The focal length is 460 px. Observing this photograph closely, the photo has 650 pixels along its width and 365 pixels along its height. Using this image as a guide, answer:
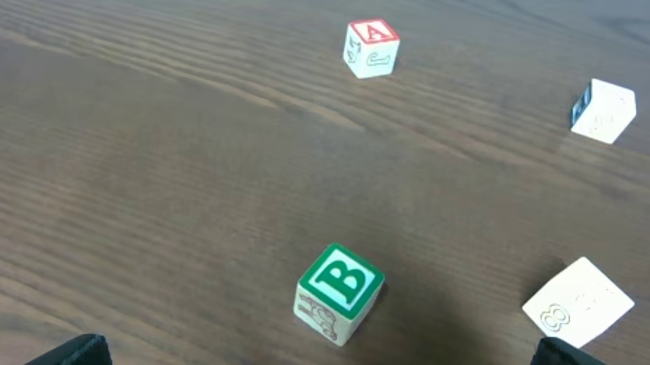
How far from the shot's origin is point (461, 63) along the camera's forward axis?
0.381m

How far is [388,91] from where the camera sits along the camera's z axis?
34.5 cm

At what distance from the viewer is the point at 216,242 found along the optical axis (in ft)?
0.796

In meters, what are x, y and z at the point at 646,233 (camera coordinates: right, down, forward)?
(0.200, 0.032, 0.284)

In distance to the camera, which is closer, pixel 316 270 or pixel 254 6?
pixel 316 270

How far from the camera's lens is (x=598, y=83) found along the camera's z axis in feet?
1.094

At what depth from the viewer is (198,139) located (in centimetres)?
28.9

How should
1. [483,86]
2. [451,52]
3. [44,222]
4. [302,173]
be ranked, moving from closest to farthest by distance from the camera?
[44,222] → [302,173] → [483,86] → [451,52]

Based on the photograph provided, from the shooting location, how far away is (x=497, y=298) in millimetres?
241

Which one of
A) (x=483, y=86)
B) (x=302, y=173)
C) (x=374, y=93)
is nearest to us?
(x=302, y=173)

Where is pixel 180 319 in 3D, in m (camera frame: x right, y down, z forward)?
(-0.069, 0.065, 0.212)

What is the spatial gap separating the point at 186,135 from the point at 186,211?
0.060 meters

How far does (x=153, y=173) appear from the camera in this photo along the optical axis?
267 mm

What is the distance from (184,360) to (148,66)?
219 millimetres

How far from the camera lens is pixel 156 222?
24.6 cm

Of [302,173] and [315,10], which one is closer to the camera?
[302,173]

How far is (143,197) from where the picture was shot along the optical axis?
255 millimetres

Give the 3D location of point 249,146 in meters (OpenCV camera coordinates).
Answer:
(-0.048, -0.022, 0.291)

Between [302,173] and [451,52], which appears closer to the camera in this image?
[302,173]

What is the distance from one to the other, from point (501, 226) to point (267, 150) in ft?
0.495

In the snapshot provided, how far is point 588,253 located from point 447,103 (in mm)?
142

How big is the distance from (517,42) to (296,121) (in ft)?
0.765

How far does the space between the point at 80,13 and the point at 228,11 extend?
0.382ft
